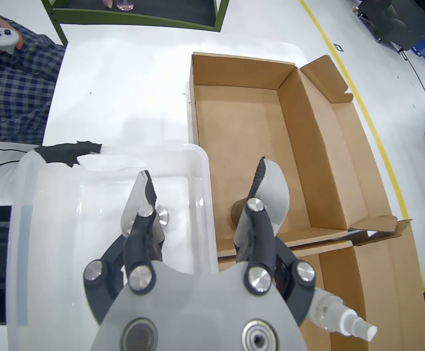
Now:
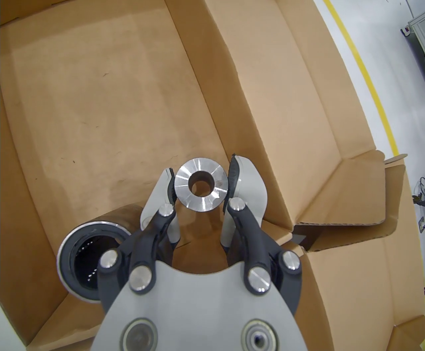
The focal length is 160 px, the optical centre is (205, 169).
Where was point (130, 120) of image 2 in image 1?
[255, 155]
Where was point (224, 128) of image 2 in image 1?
[305, 172]
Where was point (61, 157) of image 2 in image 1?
[218, 163]
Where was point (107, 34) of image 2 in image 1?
[250, 109]
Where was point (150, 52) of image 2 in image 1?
[269, 124]
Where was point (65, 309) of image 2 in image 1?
hidden
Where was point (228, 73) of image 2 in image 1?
[319, 147]
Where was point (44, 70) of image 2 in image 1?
[218, 118]
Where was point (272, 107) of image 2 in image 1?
[337, 168]
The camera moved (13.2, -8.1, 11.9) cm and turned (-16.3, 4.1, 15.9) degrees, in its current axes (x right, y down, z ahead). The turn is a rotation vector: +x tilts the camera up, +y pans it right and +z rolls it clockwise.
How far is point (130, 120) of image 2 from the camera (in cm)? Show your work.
Same point in image 1: (255, 155)
Lens distortion: small
Without the rotation = (255, 155) rotated by (16.3, -4.1, -15.9) degrees = (234, 95)
Disparity in x = 234 - 130 = 104 px
Pixels from centre = 234 - 205 = 29 px
Depth = (focal length × move right - pixels from centre × move ahead) / disparity = (160 × 13.2 - 29 × 11.9) / 104 = (2112 - 345.1) / 104 = 1766.9 / 104 = 17.0 cm
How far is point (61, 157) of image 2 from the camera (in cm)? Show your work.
Same point in image 1: (218, 163)
Lens distortion: small
Without the rotation = (218, 163) rotated by (16.3, -4.1, -15.9) degrees = (198, 114)
Disparity in x = 198 - 61 = 137 px
Pixels from centre = 198 - 205 = -7 px
Depth = (focal length × move right - pixels from centre × move ahead) / disparity = (160 × 13.2 - (-7) × 11.9) / 137 = (2112 - (-83.3)) / 137 = 2195.3 / 137 = 16.0 cm
